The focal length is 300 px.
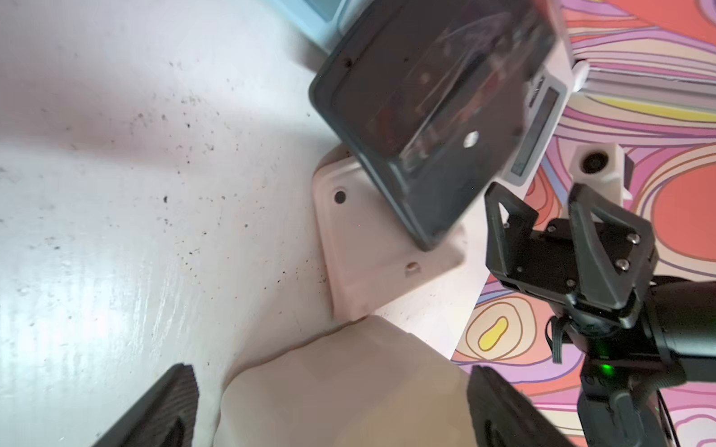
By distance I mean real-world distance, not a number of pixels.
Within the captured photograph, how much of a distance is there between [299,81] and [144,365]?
158 millimetres

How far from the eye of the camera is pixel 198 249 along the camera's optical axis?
0.149 metres

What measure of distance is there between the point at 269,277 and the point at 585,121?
0.676 m

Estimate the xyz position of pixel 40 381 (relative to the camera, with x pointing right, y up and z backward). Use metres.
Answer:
(-0.131, -0.061, -0.122)

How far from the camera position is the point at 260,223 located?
0.169 m

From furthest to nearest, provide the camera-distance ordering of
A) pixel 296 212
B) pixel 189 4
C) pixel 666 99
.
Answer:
pixel 666 99, pixel 296 212, pixel 189 4

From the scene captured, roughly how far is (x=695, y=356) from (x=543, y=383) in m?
0.440

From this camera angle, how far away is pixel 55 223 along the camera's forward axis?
0.345 feet

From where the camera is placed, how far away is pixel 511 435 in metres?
0.077

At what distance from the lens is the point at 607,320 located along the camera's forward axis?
0.243 metres

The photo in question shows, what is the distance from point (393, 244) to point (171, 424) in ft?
0.587

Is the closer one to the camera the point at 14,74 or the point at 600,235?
the point at 14,74

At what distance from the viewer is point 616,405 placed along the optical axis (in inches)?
10.87

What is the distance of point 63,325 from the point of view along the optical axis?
120 mm

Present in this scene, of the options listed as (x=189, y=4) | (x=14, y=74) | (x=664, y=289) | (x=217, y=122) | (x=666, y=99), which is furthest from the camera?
(x=666, y=99)

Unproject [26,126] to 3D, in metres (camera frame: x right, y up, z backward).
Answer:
(-0.104, 0.029, -0.090)

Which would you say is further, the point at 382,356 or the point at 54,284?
the point at 382,356

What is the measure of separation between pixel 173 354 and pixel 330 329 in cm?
13.2

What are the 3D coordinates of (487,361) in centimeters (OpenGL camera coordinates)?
(29.3, -29.3, -70.4)

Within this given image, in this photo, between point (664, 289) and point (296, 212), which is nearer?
point (296, 212)

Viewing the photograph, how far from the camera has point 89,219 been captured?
0.112 m

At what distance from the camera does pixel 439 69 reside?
150 mm

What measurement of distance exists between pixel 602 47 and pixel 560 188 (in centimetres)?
24.0
